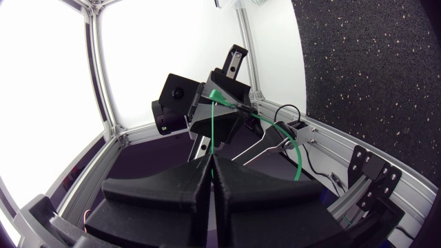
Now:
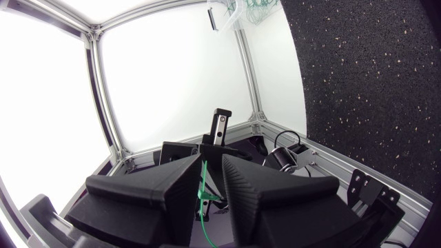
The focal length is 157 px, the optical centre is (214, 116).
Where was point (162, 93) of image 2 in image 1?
[160, 67]
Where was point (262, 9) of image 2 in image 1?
out of view
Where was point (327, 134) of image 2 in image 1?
[327, 111]
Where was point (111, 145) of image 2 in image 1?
[105, 120]
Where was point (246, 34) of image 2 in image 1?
[247, 13]
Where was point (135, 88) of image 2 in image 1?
[133, 62]
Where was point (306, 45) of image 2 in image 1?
[309, 24]
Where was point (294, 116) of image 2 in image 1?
[294, 94]
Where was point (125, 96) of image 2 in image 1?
[122, 69]
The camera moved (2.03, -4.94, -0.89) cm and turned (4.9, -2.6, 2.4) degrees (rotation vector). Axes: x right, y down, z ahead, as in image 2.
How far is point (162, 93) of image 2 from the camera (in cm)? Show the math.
In image 1: (160, 67)
Lens distortion: small
Corrected for the turn = (160, 67) rotated by (-4.9, 2.6, -2.4) degrees = (167, 84)
Disparity in y = 84 - 93 = -9 px, too small to triangulate
Depth ≈ 72.5 cm
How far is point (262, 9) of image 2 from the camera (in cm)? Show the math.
In image 1: out of view, so can't triangulate
Depth ≈ 39.6 cm
